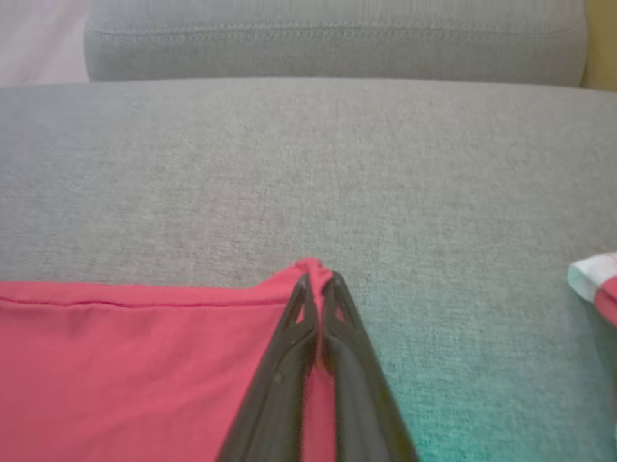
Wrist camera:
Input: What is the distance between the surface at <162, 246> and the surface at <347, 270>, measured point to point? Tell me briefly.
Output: Somewhere around 7.9 cm.
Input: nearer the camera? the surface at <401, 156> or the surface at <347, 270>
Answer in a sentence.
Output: It's the surface at <347, 270>.
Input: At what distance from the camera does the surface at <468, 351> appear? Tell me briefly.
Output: Maybe 10.9 cm.
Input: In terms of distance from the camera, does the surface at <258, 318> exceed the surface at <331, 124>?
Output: no
